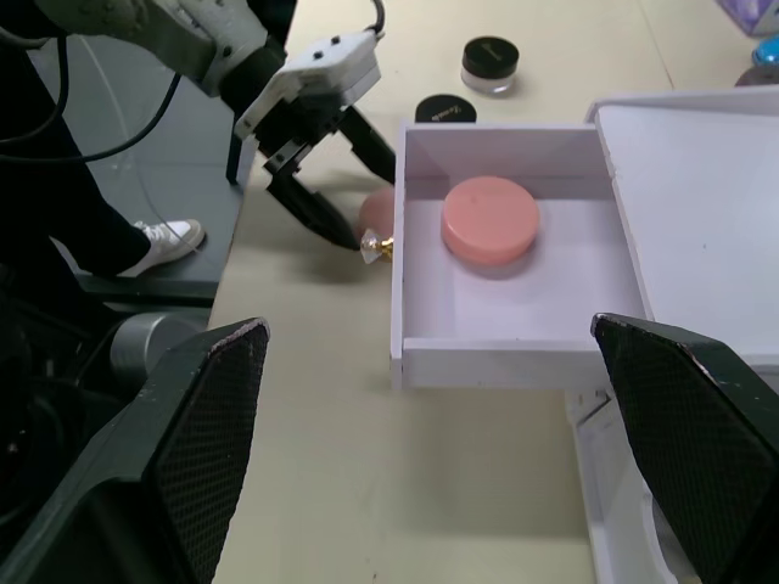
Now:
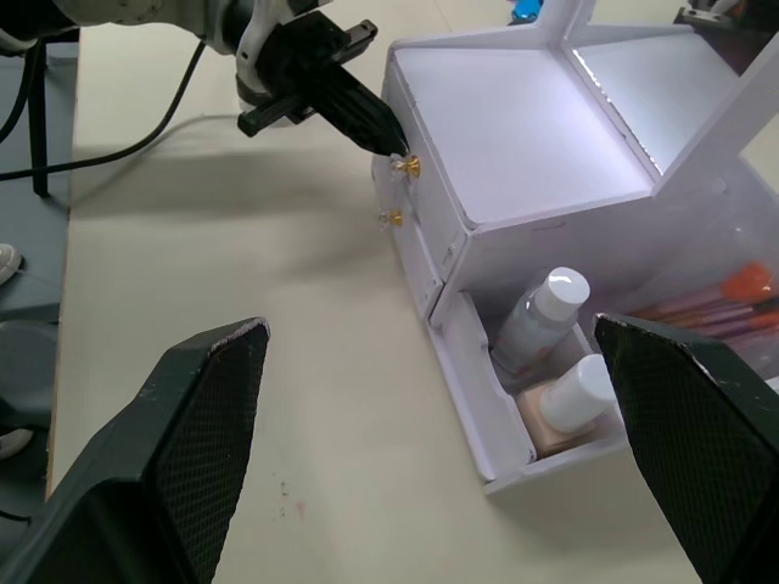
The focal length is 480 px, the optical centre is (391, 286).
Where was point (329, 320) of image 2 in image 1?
[460, 395]
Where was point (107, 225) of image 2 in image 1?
[263, 247]
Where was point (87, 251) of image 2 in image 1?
[240, 269]
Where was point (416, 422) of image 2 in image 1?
[538, 545]
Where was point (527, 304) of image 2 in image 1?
hidden
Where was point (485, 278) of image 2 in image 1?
hidden
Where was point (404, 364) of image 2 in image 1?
[537, 468]
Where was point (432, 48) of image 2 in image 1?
[645, 106]
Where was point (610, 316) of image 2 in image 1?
on the gripper
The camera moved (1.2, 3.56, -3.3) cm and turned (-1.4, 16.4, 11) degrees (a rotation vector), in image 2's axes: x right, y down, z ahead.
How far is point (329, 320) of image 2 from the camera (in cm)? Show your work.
Same point in image 1: (460, 395)
Lens distortion: small
Without the rotation = (460, 395) rotated by (1.4, -16.4, -11) degrees = (341, 380)
Disparity in y = 380 − 320 = 60 px
Pixels from centre = 380 − 286 = 94 px
Depth = (focal length × move down − pixels from centre × move ahead) / disparity = (480 × 3.56 − 94 × (-3.3)) / 60 = (1708.8 − (-310.2)) / 60 = 2019 / 60 = 33.6 cm
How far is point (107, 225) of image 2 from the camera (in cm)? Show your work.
Same point in image 1: (263, 247)
Lens distortion: small
Without the rotation = (263, 247) rotated by (1.4, -16.4, -11) degrees = (92, 272)
Disparity in y = 272 − 225 = 47 px
Pixels from centre = 272 − 286 = -14 px
Depth = (focal length × move down − pixels from centre × move ahead) / disparity = (480 × 3.56 − (-14) × (-3.3)) / 47 = (1708.8 − 46.2) / 47 = 1662.6 / 47 = 35.4 cm
